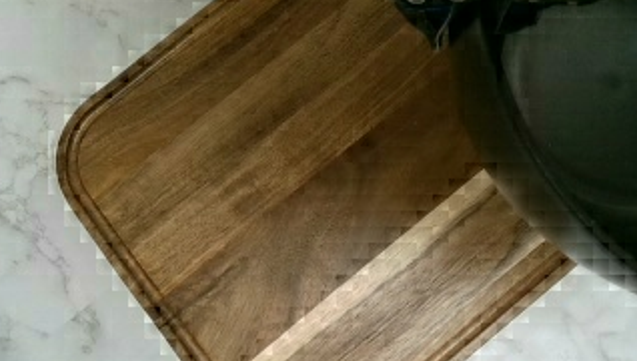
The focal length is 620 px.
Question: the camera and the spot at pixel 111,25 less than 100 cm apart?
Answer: Yes

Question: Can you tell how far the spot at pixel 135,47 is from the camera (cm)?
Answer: It's 46.7 cm away.

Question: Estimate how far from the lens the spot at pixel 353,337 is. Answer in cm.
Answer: It's about 42.7 cm away.

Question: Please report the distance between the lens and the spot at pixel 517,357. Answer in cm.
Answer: The depth is 43.2 cm.

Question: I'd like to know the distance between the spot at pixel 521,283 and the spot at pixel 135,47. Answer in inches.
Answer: Around 13.0 in, point to point.

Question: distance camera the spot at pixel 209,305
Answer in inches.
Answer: Around 17.2 in.

